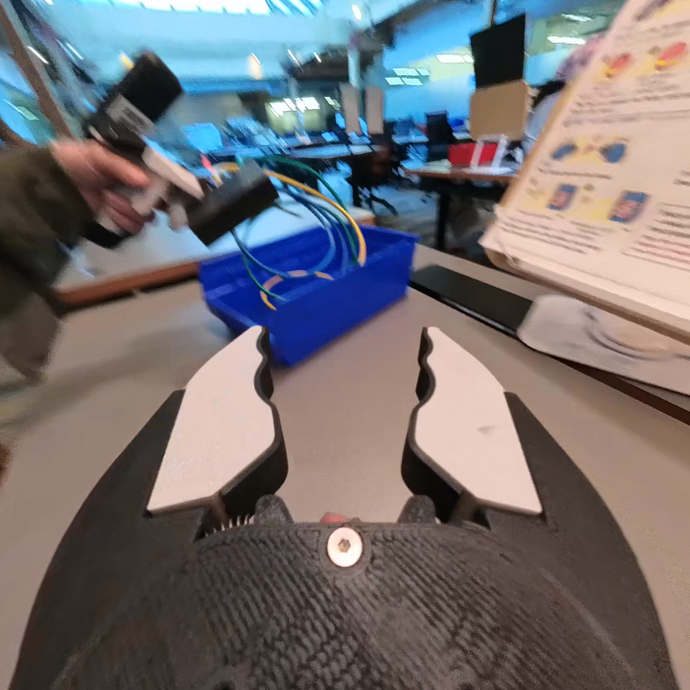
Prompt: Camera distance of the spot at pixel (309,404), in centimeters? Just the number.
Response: 33.2

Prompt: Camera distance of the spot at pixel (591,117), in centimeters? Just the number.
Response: 30.8

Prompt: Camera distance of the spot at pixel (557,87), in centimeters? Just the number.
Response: 162.7

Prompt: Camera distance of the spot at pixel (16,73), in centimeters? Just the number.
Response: 397.6

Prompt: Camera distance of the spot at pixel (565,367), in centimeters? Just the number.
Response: 34.6

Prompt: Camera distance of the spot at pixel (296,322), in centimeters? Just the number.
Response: 35.0

